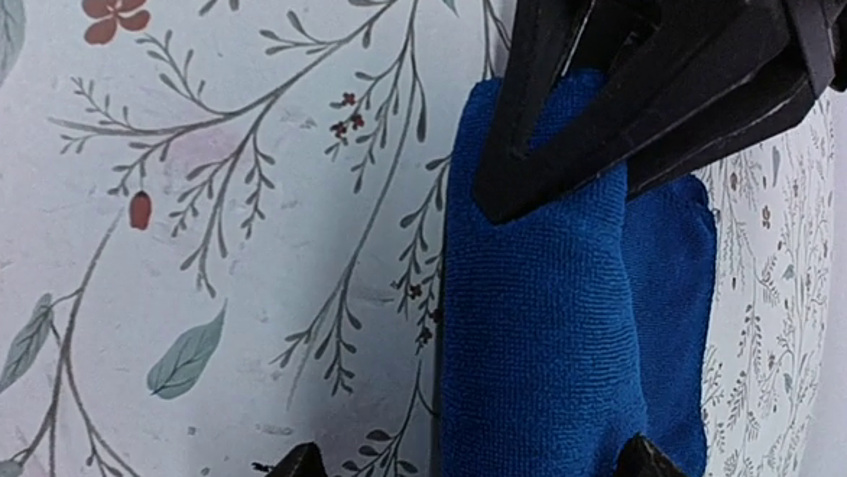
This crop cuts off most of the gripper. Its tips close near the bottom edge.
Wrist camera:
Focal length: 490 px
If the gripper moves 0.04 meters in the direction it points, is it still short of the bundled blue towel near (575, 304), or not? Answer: No.
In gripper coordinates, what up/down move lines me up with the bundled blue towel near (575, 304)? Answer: 0.027 meters up.
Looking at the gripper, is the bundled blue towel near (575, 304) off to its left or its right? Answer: Right.
